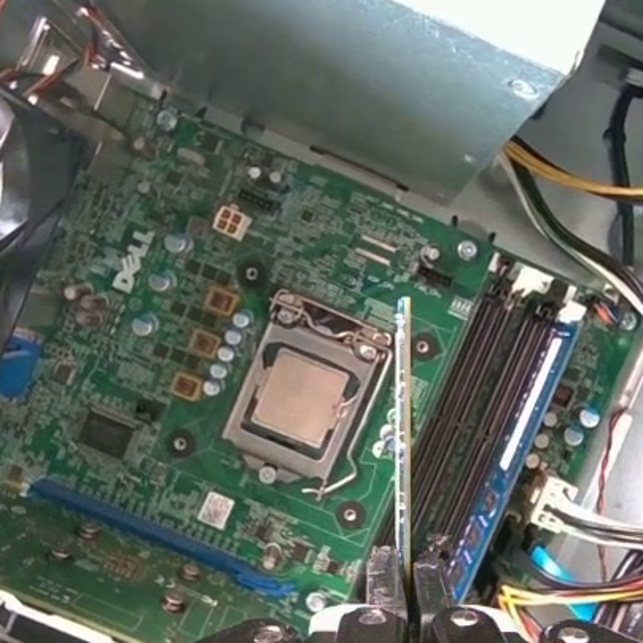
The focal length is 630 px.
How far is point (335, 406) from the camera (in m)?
0.253
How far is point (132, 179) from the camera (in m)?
0.254
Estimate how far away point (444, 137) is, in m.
0.180
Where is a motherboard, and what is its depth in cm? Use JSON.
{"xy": [172, 478], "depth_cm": 25.8}
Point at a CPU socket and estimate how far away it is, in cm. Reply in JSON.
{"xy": [311, 387], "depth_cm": 25.2}
